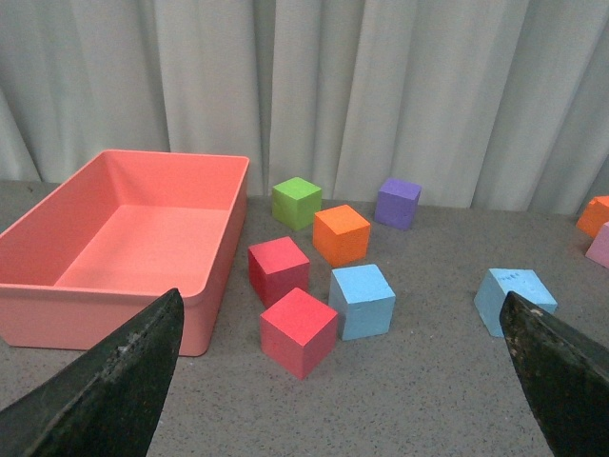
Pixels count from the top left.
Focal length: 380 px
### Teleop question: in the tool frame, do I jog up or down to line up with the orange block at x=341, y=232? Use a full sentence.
To aim directly at the orange block at x=341, y=232, the end effector must shift, in its own frame, down.

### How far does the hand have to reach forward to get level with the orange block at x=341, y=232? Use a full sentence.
Moving straight along its axis, the tool tip reaches the level of the orange block at x=341, y=232 after 15.1 inches.

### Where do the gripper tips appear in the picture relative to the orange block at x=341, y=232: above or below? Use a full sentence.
The gripper tips appear below the orange block at x=341, y=232 in the picture.

